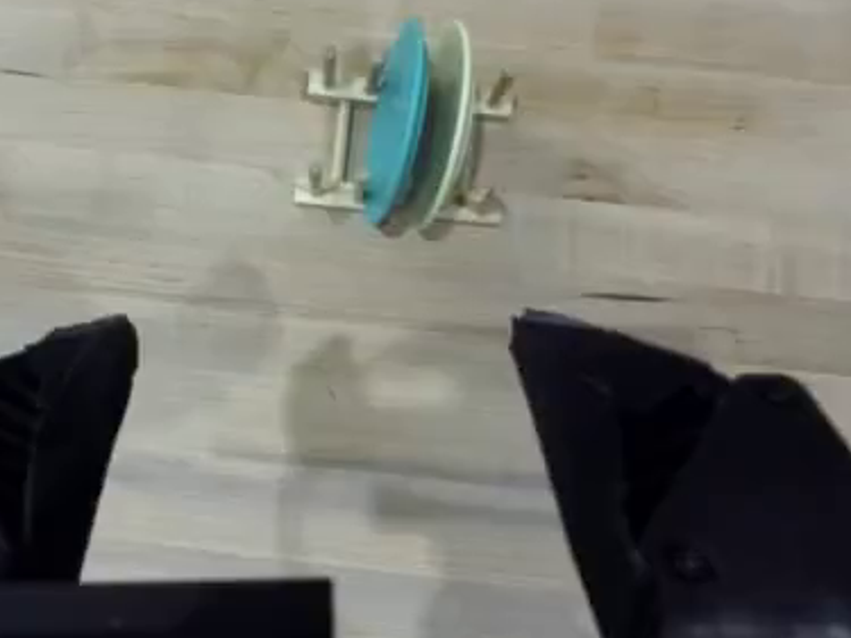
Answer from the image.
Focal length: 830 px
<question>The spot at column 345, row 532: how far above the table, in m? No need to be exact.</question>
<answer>Its height is 0.00 metres.</answer>
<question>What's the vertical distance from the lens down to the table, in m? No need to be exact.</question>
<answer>It's 0.51 metres up.</answer>
